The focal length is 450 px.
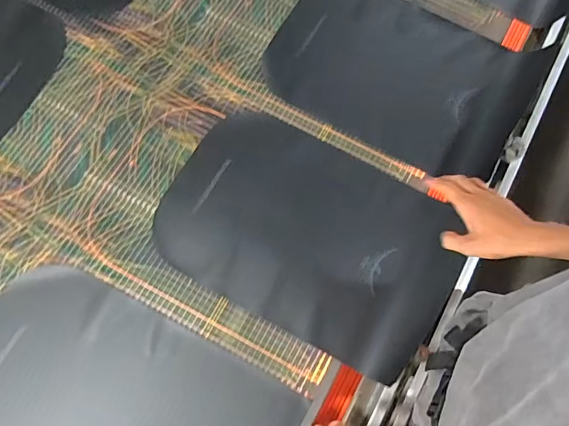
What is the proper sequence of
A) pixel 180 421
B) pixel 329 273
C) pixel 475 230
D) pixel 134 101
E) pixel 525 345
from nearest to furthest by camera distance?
pixel 525 345 → pixel 475 230 → pixel 180 421 → pixel 329 273 → pixel 134 101

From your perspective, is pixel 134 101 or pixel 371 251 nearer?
pixel 371 251

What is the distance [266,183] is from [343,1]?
0.390 metres

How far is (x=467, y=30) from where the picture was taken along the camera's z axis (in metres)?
0.891

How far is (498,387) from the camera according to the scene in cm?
40.0

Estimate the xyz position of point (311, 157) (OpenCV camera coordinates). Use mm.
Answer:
(50, -98, 809)

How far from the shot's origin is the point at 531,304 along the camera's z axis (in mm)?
395

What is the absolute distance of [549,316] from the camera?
0.363 m

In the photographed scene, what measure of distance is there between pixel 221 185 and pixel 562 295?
558 millimetres

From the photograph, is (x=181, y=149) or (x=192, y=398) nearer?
(x=192, y=398)

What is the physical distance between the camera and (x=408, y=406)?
64.3cm

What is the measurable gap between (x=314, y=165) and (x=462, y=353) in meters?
0.432

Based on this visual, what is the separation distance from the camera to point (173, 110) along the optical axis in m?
0.839

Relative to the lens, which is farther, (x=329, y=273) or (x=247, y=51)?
(x=247, y=51)

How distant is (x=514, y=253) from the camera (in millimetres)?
523

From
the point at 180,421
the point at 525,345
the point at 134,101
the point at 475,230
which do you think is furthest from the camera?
the point at 134,101

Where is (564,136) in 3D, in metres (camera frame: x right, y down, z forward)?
(1.051, -0.288, 1.631)

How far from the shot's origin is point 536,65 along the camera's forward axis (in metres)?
0.869

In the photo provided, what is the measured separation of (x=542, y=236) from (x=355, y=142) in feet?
1.245

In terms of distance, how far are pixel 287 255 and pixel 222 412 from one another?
10.41 inches

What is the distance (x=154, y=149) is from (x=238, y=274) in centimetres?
27.0

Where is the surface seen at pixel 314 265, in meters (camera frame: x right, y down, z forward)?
(0.051, 0.089, 0.769)

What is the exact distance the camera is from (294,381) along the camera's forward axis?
0.686 meters
